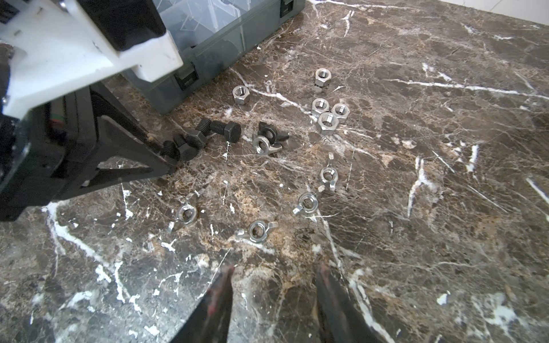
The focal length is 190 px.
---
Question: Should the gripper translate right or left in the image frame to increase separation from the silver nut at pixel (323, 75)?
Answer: left

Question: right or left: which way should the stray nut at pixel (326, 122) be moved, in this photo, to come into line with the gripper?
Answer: left

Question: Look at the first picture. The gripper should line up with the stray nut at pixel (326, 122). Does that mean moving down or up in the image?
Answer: up

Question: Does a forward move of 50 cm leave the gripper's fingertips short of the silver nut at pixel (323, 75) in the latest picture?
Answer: No.

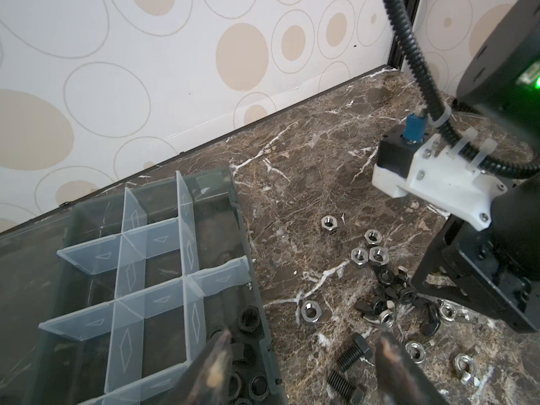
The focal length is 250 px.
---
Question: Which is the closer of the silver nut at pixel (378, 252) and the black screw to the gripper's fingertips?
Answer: black screw

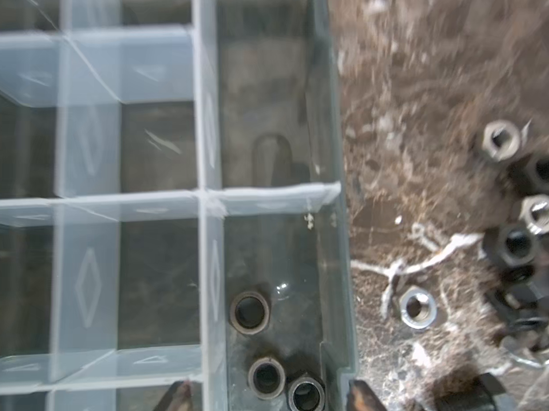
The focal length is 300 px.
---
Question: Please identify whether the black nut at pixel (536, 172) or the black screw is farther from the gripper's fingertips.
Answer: black nut

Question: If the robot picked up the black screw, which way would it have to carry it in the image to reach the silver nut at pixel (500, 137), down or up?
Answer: up

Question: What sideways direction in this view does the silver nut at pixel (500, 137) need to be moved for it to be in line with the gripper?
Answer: left

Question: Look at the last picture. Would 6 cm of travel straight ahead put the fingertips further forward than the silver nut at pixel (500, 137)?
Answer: No.

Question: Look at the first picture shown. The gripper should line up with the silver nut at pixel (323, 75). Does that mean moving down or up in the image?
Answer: up

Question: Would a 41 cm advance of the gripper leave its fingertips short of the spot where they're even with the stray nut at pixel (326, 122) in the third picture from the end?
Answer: No.

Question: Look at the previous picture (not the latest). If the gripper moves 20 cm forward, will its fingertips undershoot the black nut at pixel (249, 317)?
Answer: No.

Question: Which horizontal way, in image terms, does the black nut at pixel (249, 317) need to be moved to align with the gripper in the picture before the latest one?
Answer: right

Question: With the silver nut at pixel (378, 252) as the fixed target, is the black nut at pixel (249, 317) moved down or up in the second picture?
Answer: up

